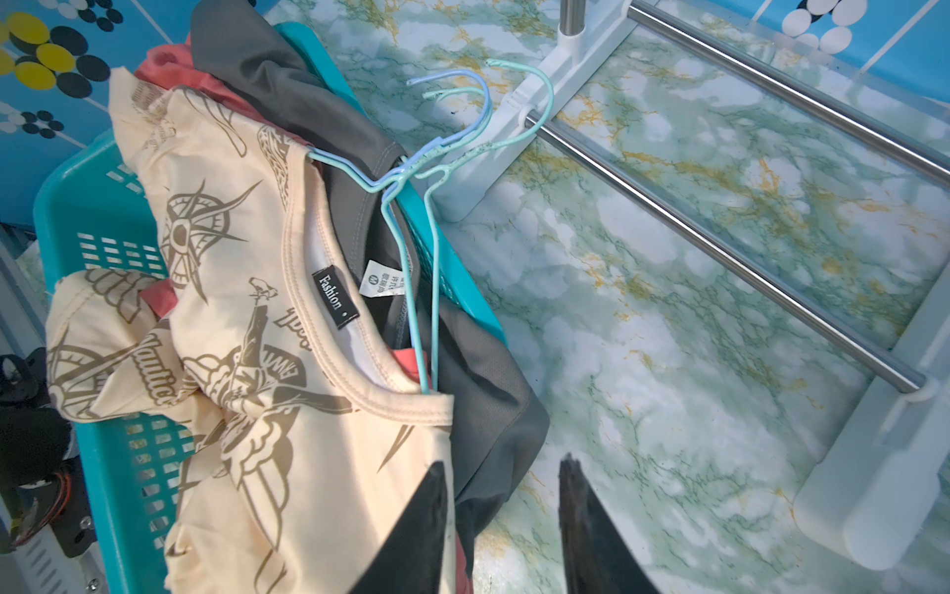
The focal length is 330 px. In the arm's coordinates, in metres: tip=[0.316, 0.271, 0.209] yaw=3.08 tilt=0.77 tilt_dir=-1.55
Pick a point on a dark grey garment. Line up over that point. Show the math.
Dark grey garment: pixel (493, 392)
Where the gripper would land: (508, 441)
Offset right in the image ≈ -0.009 m
Offset up in the image ≈ 0.026 m
Image right, in the arm's axes = (cos(yaw), sin(yaw)) = (cos(3.08), sin(3.08)) = (-0.998, 0.062)
Image up, in the arm's axes = (-sin(yaw), cos(yaw)) = (-0.062, -0.998)
Move = offset right · image right + offset up · image up = -0.009 · (-0.998, 0.062) + 0.026 · (-0.062, -0.998) = (0.007, -0.027) m
Goal = tip + move = (0.316, 0.271) + (0.007, -0.027) = (0.323, 0.244) m
Length of the move = √(0.007² + (-0.027)²) = 0.028 m
Lined up already (within 0.02 m)? 0.028 ≥ 0.02, so no
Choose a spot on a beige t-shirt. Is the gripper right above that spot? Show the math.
Beige t-shirt: pixel (231, 288)
Where the gripper would land: (508, 441)
Offset right in the image ≈ -0.173 m
Offset up in the image ≈ 0.082 m
Image right, in the arm's axes = (cos(yaw), sin(yaw)) = (cos(3.08), sin(3.08)) = (-0.998, 0.062)
Image up, in the arm's axes = (-sin(yaw), cos(yaw)) = (-0.062, -0.998)
Move = offset right · image right + offset up · image up = -0.173 · (-0.998, 0.062) + 0.082 · (-0.062, -0.998) = (0.168, -0.093) m
Goal = tip + move = (0.316, 0.271) + (0.168, -0.093) = (0.484, 0.178) m
Length of the move = √(0.168² + (-0.093)²) = 0.192 m
Lined up (within 0.02 m)? 0.192 ≥ 0.02, so no
